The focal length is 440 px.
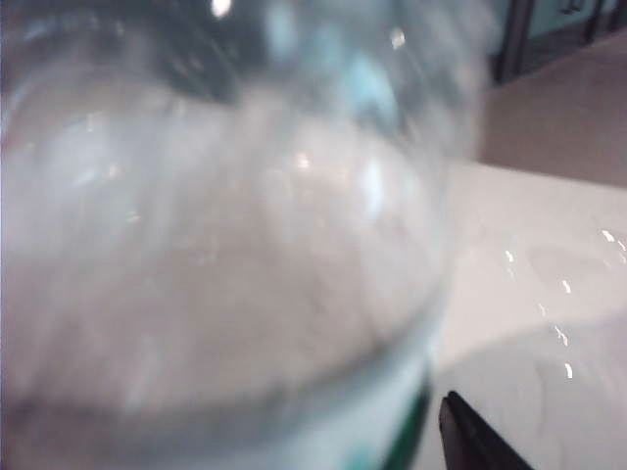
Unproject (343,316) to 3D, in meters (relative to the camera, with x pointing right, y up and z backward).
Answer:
(0.012, -0.041, -0.219)

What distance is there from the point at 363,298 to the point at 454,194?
0.428ft

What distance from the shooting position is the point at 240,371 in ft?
0.63

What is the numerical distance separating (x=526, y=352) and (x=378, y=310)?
0.07m

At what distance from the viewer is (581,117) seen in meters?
2.46

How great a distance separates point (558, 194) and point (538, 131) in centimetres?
227.4

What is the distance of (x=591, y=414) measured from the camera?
175mm

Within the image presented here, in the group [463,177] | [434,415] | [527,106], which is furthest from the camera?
[527,106]

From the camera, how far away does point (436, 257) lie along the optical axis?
26.0 cm

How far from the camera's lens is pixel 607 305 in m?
0.23

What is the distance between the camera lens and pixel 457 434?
0.287ft

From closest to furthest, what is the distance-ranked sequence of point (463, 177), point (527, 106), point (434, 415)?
point (434, 415) < point (463, 177) < point (527, 106)

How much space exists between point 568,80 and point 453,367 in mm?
3445

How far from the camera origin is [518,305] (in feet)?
0.74

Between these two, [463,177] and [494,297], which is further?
[463,177]

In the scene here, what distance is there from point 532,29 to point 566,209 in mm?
3384

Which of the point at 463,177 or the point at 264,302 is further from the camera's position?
the point at 463,177

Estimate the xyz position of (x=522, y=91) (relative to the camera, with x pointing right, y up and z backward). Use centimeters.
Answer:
(129.4, 90.4, -284.9)

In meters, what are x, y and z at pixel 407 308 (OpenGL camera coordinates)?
(0.044, -0.038, -0.224)

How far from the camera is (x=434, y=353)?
0.659 ft

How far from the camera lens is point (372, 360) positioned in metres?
0.20

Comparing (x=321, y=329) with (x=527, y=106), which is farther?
(x=527, y=106)
